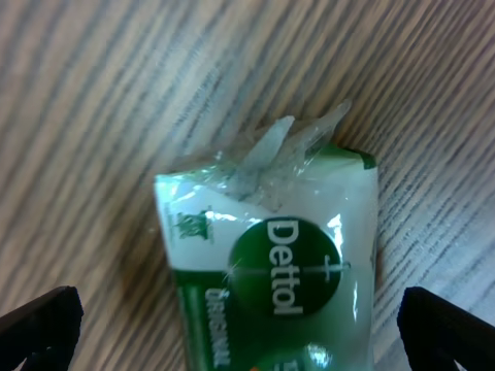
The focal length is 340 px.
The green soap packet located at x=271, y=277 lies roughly 1.9 centimeters from the fingertips.
